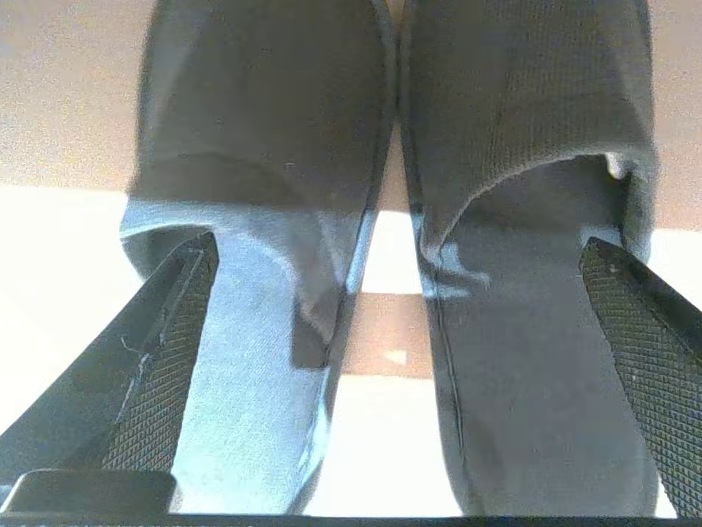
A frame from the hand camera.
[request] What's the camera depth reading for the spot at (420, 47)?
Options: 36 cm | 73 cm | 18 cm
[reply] 18 cm
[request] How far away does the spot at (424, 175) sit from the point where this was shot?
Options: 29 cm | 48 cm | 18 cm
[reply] 18 cm
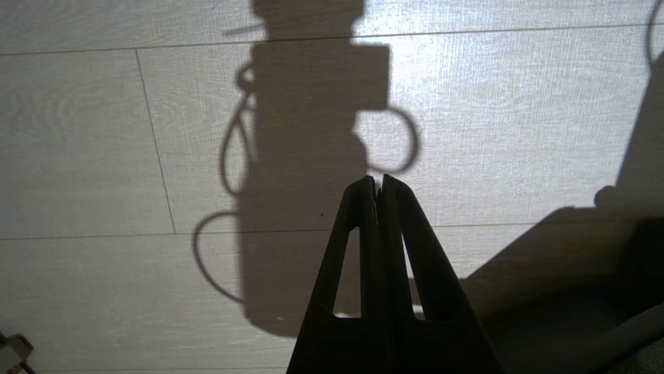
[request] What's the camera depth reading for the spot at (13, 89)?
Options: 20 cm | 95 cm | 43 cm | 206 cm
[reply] 43 cm
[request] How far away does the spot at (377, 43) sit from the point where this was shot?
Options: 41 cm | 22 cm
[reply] 41 cm
